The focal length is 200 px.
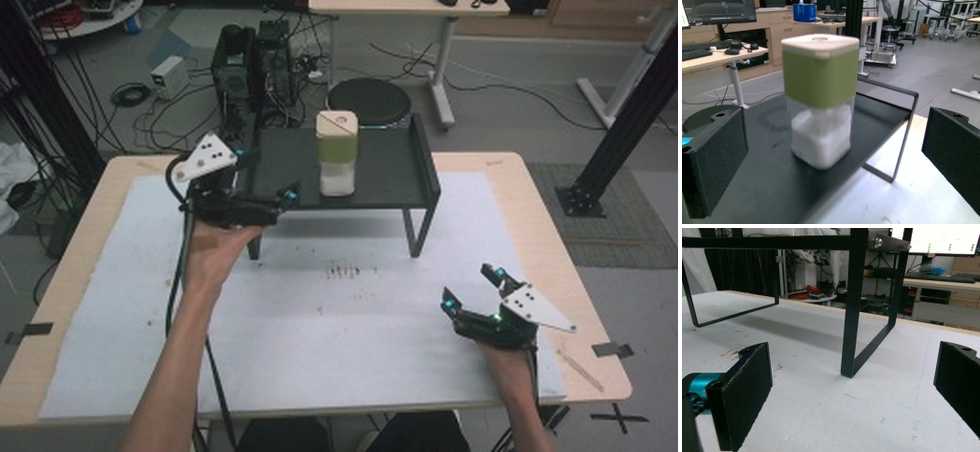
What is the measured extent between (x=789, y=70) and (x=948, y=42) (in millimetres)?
5738

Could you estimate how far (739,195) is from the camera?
18.4 cm

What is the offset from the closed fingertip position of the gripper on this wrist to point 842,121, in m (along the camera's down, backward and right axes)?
(0.003, -0.097, 0.010)

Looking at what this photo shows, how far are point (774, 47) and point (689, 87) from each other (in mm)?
1535

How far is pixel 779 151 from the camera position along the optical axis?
0.239 metres

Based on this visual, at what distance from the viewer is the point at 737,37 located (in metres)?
2.387

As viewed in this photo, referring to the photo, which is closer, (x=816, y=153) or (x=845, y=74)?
(x=845, y=74)

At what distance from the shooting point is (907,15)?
5.263 metres

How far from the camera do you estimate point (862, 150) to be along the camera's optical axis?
0.247m

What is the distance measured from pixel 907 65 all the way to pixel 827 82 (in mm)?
3433

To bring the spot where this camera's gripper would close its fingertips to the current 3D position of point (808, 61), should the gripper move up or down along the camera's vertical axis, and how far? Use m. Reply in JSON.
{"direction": "up", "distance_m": 0.048}

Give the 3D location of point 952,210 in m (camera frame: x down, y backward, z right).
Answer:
(0.163, -0.348, 0.201)

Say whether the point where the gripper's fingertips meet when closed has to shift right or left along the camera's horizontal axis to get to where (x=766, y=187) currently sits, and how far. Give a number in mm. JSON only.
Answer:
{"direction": "left", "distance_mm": 65}

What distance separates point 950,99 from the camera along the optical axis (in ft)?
7.492

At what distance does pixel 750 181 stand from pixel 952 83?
2.995m

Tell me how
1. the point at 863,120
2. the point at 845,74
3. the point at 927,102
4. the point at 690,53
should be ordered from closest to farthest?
the point at 845,74, the point at 863,120, the point at 690,53, the point at 927,102

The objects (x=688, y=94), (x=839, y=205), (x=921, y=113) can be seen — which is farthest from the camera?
(x=921, y=113)

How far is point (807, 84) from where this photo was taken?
0.172 meters

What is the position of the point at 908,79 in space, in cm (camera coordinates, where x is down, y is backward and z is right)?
(-44.8, -281.0, 104.6)

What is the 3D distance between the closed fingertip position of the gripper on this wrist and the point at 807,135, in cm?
9.4

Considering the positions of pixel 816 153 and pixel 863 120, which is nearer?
pixel 816 153

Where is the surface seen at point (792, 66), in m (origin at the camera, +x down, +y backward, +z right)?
(-0.040, -0.176, -0.034)

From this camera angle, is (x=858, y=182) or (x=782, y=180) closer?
(x=782, y=180)

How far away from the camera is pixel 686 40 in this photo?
195.4 cm

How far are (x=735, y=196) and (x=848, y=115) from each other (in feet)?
0.445

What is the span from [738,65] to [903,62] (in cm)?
258.0

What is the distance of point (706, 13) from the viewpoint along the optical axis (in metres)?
1.393
